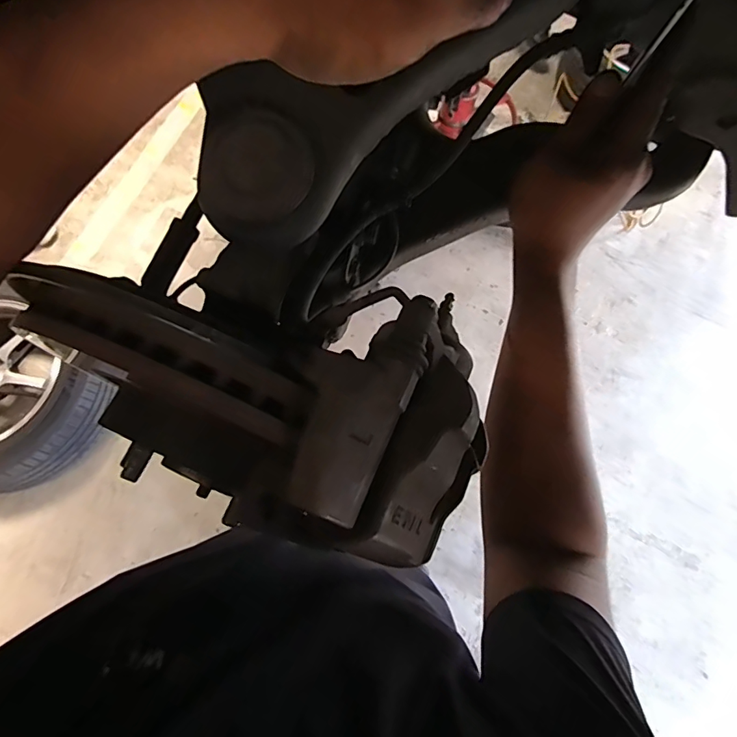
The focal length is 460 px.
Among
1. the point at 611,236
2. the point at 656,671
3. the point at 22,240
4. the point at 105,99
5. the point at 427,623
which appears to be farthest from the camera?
the point at 611,236

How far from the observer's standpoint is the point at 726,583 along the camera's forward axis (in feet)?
4.838

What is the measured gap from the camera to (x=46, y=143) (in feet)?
0.608

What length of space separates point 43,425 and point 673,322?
7.366ft

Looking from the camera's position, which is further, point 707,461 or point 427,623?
point 707,461

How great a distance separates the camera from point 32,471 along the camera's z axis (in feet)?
4.640

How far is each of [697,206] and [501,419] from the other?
2.120m

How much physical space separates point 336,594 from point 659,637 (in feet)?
4.875

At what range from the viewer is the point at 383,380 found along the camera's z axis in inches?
8.55

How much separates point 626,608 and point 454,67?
160.0 cm

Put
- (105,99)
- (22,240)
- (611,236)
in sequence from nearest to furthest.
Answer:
1. (105,99)
2. (22,240)
3. (611,236)

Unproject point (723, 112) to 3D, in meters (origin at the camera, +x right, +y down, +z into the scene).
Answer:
(0.255, -0.184, 0.333)

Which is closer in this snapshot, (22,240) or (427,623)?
(22,240)

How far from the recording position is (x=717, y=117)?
33.8 cm

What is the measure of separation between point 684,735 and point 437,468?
1.631 m

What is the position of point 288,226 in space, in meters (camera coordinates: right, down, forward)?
(-0.042, -0.074, 0.241)

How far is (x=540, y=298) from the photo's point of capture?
35.0 cm

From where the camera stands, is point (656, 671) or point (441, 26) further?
point (656, 671)

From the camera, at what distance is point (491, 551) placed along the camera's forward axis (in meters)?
0.392

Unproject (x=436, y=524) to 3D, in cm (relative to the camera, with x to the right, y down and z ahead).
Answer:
(4.2, 9.6, 28.5)

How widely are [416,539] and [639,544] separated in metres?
1.498

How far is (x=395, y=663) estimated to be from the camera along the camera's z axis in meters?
0.250

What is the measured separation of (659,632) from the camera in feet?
4.411
